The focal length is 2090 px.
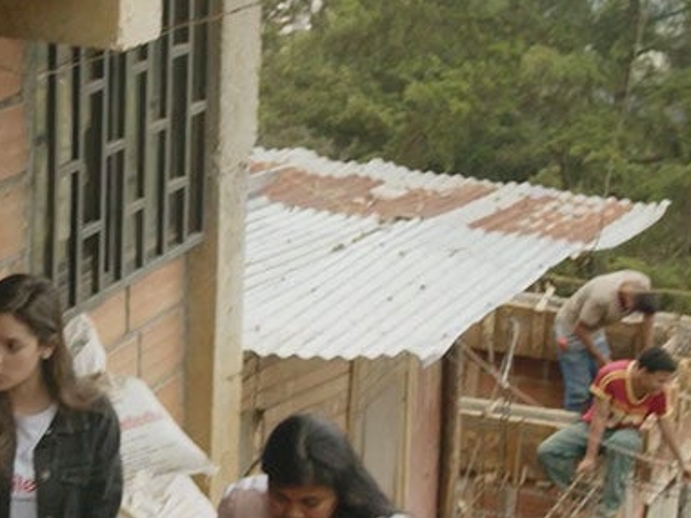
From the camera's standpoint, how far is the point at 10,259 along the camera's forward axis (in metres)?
6.11

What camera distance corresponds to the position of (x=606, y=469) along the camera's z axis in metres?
11.4

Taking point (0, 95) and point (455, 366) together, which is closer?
point (0, 95)

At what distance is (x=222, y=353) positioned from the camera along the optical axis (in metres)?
7.63

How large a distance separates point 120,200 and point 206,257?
75 centimetres

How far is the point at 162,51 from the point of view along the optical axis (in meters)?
6.99

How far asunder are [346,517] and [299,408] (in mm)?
5442

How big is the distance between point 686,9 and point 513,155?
3.37 m

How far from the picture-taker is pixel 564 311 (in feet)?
39.2

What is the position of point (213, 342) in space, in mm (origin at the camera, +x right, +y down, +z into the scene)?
(-475, 302, 7565)

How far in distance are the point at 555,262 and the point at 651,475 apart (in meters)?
2.68

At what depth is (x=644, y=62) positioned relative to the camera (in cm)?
2461

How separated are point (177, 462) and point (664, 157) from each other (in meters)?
18.0

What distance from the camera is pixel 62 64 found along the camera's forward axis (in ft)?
20.9

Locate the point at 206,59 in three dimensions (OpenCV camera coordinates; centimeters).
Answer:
(-48, -69, 726)

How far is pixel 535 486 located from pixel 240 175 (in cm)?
613

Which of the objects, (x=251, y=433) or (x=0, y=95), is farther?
(x=251, y=433)

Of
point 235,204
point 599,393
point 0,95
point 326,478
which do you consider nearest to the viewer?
point 326,478

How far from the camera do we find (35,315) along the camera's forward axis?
4.64m

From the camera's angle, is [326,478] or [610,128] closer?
[326,478]

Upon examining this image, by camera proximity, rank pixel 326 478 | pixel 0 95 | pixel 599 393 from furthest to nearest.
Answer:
1. pixel 599 393
2. pixel 0 95
3. pixel 326 478

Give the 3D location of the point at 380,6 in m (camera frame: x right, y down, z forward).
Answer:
(0.42, -2.98, 24.63)

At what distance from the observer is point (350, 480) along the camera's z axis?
13.9ft
